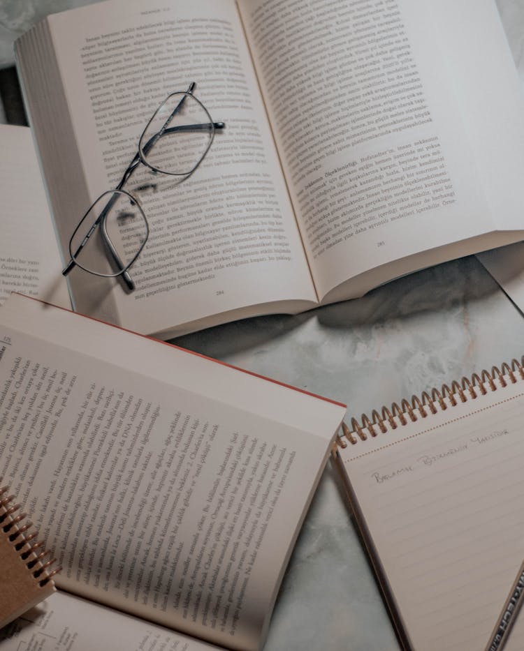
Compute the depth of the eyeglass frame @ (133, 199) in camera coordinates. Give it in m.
0.620 metres
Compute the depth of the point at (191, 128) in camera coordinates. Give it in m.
0.626 metres
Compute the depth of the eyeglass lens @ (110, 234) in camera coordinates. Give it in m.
0.621 metres
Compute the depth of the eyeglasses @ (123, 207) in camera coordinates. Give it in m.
0.620 metres
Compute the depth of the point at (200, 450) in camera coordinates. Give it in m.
0.595 metres
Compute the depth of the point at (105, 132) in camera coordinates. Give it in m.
0.624 metres
